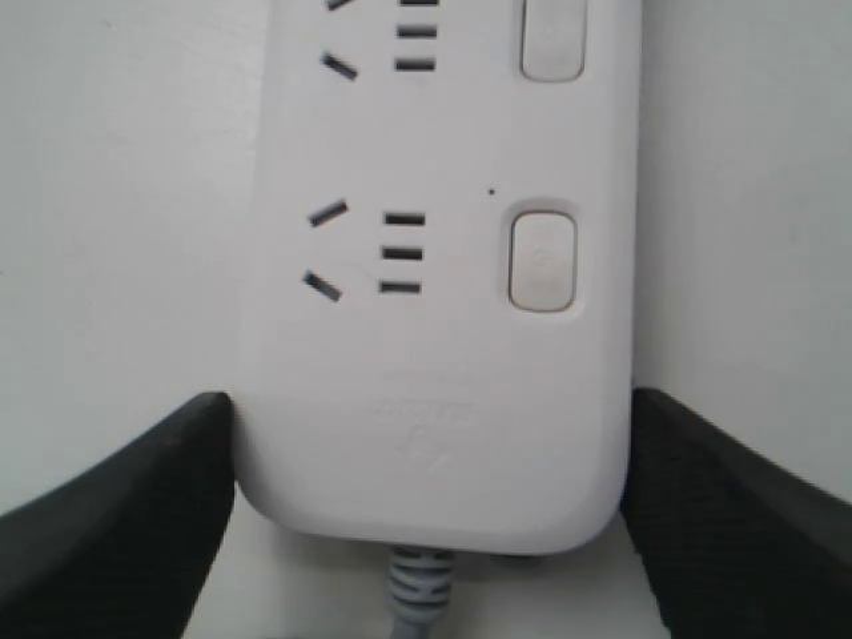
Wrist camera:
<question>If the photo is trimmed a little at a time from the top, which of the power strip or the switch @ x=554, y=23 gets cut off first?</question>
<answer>the switch</answer>
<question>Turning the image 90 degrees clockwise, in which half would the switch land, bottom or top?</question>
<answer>bottom</answer>
